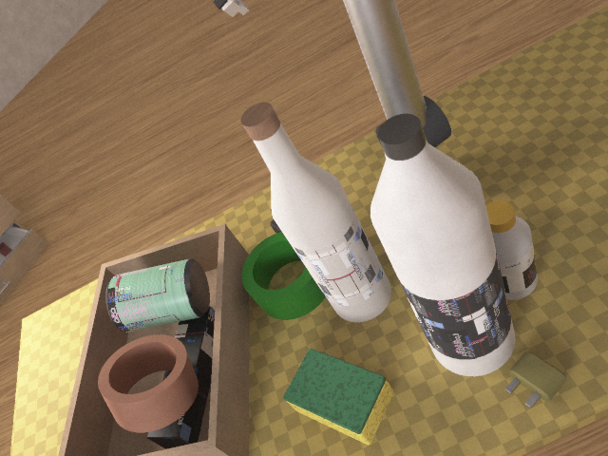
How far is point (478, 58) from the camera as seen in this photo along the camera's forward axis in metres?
1.933

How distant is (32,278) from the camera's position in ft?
7.001

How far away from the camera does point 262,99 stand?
2.288 metres

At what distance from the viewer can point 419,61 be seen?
2.048m

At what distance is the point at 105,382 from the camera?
0.605 meters

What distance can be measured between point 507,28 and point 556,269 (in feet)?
5.284

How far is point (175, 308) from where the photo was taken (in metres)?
0.668

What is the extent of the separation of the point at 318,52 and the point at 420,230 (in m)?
2.069

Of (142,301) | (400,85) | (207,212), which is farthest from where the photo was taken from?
(207,212)

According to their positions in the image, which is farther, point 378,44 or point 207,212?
point 207,212

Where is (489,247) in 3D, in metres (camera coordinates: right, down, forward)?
(0.150, 0.016, 0.451)

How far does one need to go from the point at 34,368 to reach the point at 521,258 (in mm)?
702

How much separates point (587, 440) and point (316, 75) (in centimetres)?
161.7

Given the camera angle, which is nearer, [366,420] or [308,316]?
[366,420]

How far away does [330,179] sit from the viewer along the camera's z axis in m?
0.542

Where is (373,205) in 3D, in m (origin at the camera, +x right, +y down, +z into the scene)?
(0.055, -0.018, 0.442)

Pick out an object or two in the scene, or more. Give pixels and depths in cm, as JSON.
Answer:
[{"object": "bottle", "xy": [442, 250], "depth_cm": 41.7}, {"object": "sponge", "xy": [339, 395], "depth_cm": 57.9}]

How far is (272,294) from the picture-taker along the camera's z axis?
26.88 inches
